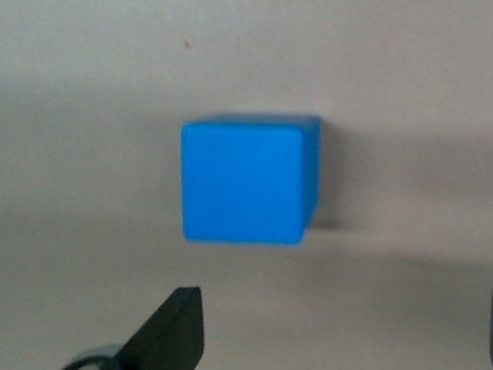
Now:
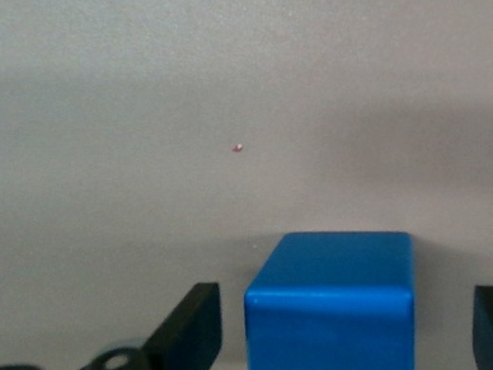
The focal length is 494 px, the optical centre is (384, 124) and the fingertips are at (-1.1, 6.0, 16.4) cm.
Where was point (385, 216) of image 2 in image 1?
[301, 103]
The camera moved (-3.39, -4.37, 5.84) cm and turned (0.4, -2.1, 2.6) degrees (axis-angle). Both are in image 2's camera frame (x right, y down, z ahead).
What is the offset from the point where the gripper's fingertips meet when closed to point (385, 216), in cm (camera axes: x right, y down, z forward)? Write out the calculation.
Match in image 1: (301, 103)
Lens distortion: small
Corrected for the turn = (301, 103) rotated by (-0.4, 2.1, -2.6) degrees = (319, 110)
Shift in y = 110 − 216 = -106 px
Pixels from centre = 110 − 124 = -14 px
Depth = (focal length × move down − pixels from centre × move ahead) ÷ shift = (494 × (-4.37) − (-14) × 5.84) ÷ (-106) = (-2158.78 − (-81.76)) ÷ (-106) = -2077.02 ÷ (-106) = 19.6 cm
Right of the camera = (x − centre x) × depth ÷ focal length = (385 − 384) × 19.6 ÷ 494 = 0.0 cm
Down from the camera = (y − centre y) × depth ÷ focal length = (216 − 124) × 19.6 ÷ 494 = 3.7 cm
Offset = (right, down, depth) − fingertips = (0.0, 3.7, 19.6) − (-1.1, 6.0, 16.4) = (1.1, -2.3, 3.2) cm
Would closing now pinch that exact spot? no
